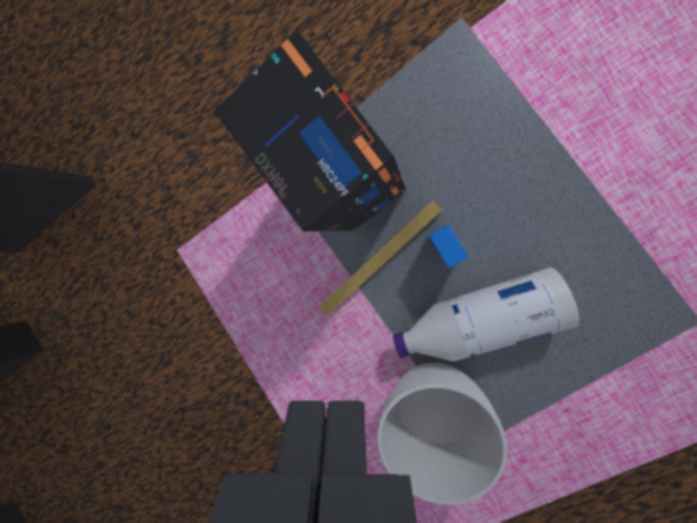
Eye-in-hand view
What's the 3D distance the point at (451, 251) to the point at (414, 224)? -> 8 cm.
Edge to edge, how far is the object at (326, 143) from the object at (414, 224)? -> 3 cm.
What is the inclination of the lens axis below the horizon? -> 77°.
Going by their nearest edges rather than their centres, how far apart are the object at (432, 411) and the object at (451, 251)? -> 12 cm.
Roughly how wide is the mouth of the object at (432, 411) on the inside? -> 13 cm.
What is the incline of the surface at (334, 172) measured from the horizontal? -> 0°.
